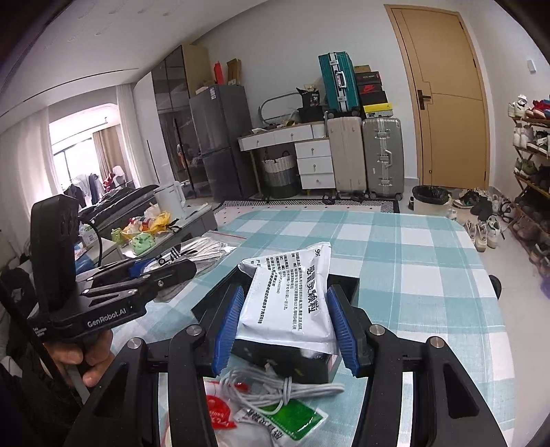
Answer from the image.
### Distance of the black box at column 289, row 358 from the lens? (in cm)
16.8 centimetres.

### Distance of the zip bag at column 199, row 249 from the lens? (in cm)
19.5 centimetres.

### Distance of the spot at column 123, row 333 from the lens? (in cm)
28.7 centimetres.

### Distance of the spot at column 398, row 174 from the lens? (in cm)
155.1 centimetres.

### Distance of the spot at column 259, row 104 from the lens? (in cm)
214.7 centimetres.

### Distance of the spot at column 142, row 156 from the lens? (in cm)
276.7 centimetres.

